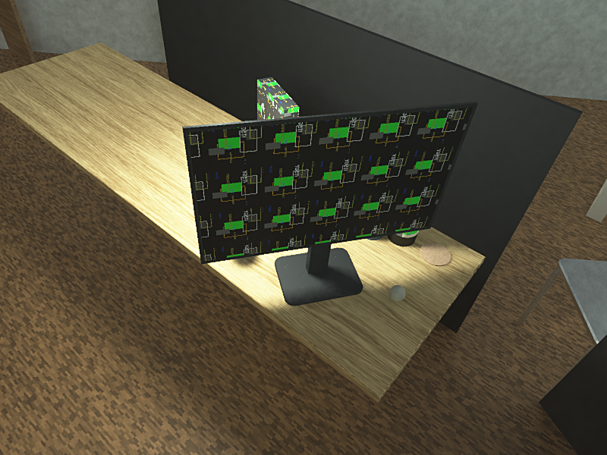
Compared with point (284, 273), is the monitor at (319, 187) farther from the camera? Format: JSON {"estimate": false}
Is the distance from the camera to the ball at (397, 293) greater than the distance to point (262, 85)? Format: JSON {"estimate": false}
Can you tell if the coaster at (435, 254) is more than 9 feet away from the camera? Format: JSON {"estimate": false}
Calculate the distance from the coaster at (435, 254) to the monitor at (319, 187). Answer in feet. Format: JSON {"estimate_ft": 1.7}
